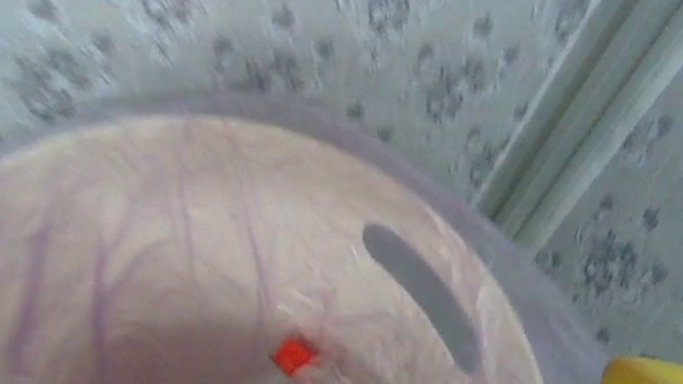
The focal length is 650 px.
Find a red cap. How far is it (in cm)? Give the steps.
Position in the image: (296, 351)
Edges: (280, 369), (308, 341)
Size in pixels = √((308 - 280)² + (369 - 341)²) = 40 px
Physical size ≈ 2.4 cm
Distance = focal length · physical size / size in pixels = 650 · 2.4 / 40 = 39.0 cm
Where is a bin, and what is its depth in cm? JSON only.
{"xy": [124, 264], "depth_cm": 37.8}
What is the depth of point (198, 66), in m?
0.34
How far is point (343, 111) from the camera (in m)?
0.39
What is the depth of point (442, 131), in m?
0.42
